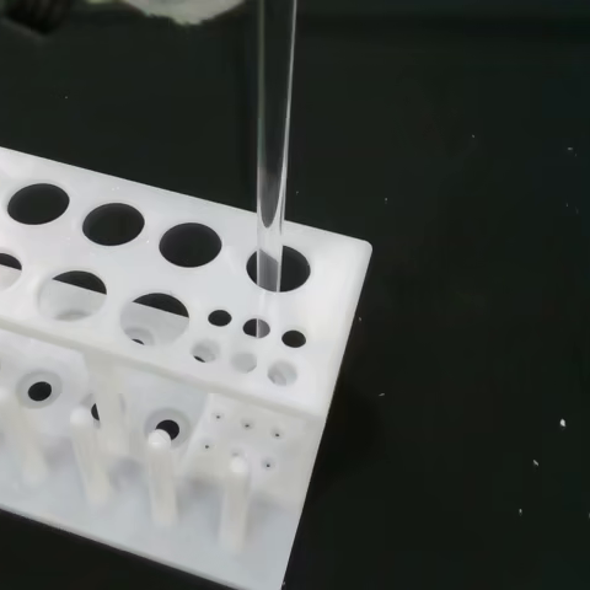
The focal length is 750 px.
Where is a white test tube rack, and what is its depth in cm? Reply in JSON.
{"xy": [116, 332], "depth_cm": 23.3}
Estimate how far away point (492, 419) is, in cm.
31.9
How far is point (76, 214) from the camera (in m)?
0.263
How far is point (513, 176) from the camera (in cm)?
40.3
